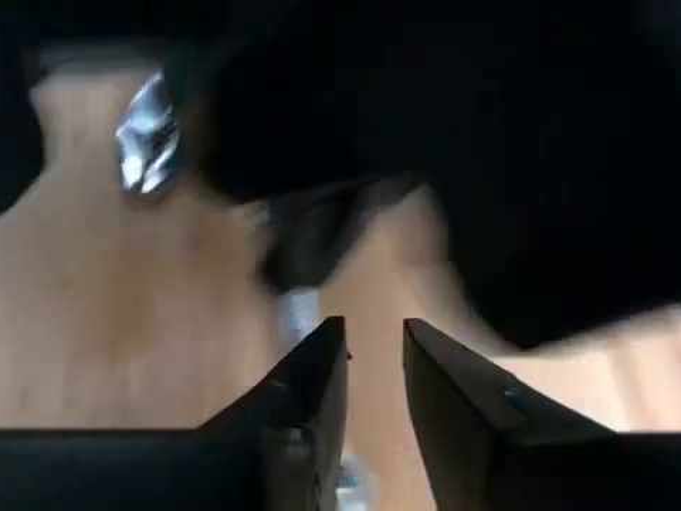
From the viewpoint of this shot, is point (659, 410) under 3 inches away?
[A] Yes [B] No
B
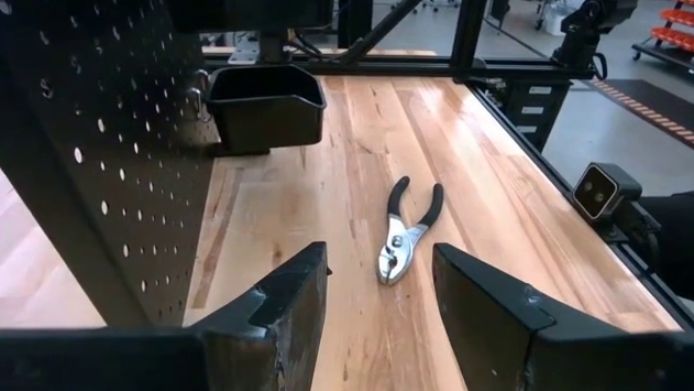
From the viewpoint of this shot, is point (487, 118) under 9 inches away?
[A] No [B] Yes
A
